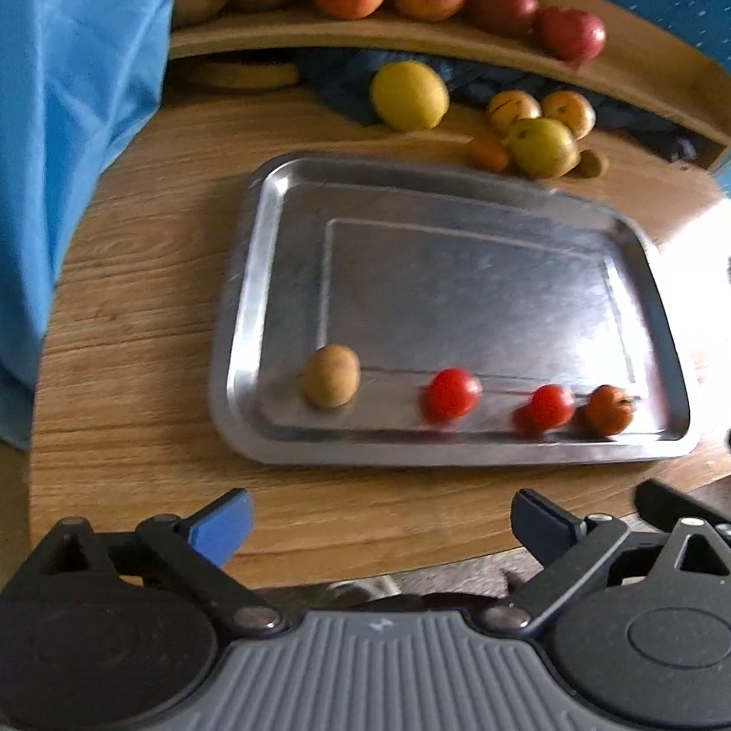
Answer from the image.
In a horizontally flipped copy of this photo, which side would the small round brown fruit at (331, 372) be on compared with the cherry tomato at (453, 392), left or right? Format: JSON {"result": "right"}
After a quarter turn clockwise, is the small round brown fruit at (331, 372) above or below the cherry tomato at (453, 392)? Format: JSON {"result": "above"}
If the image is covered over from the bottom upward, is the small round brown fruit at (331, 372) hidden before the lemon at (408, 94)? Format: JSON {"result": "yes"}
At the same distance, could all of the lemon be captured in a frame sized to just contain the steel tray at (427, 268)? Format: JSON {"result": "yes"}
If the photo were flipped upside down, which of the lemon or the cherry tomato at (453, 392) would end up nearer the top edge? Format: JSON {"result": "the cherry tomato"}
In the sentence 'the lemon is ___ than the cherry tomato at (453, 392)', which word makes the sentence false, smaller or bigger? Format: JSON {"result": "smaller"}
